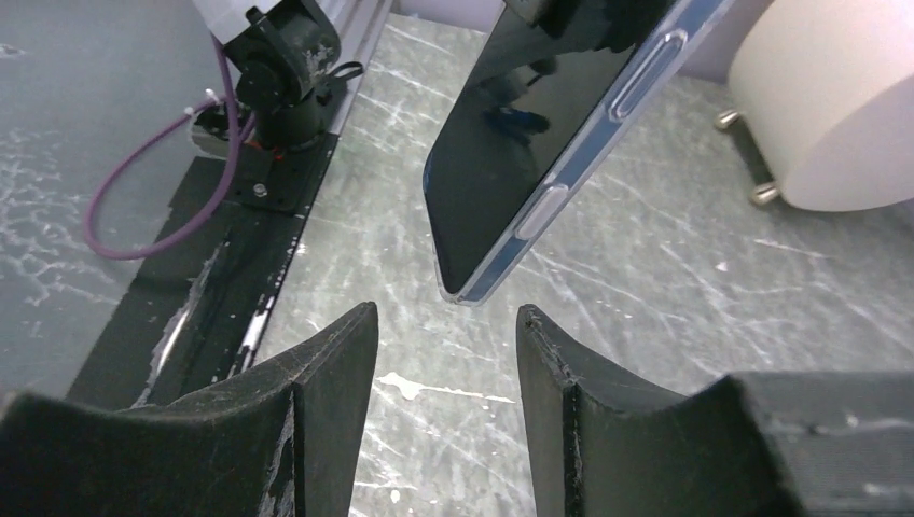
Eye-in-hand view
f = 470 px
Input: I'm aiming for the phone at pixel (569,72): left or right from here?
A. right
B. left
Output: A. right
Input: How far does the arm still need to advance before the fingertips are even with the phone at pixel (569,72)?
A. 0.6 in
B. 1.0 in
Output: B. 1.0 in
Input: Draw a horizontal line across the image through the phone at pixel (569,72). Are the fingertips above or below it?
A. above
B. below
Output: B. below
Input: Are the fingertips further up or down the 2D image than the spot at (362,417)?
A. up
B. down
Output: A. up
